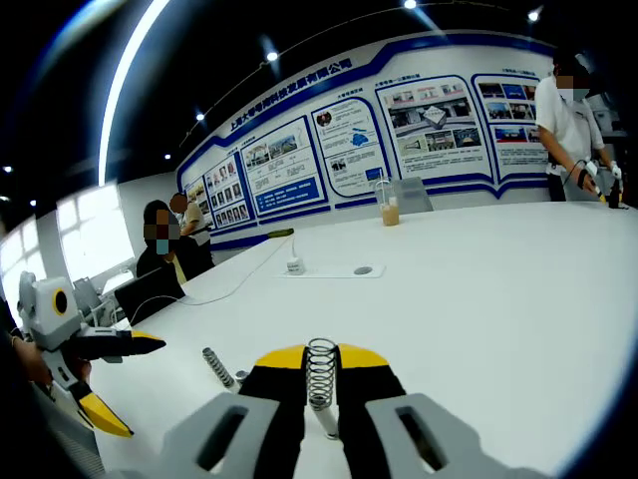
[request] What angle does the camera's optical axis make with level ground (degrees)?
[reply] About 12°
